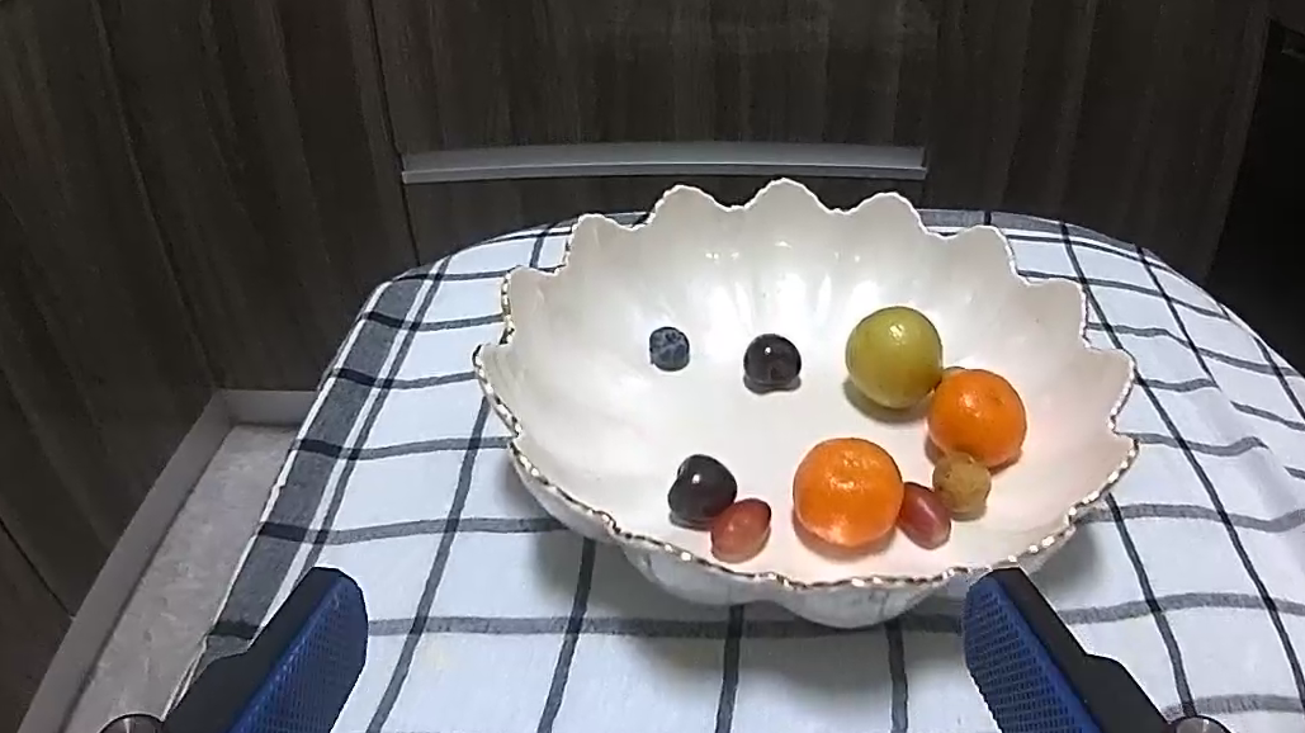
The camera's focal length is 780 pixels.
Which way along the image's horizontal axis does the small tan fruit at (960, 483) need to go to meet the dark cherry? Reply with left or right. left
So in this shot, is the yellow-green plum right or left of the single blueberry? right
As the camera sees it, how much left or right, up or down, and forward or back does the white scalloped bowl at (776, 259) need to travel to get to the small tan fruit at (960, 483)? right: 5.8 cm, down: 11.0 cm, back: 13.9 cm
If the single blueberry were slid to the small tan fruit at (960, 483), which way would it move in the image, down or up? down
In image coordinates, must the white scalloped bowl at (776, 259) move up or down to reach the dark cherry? down
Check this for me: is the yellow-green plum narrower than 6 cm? yep
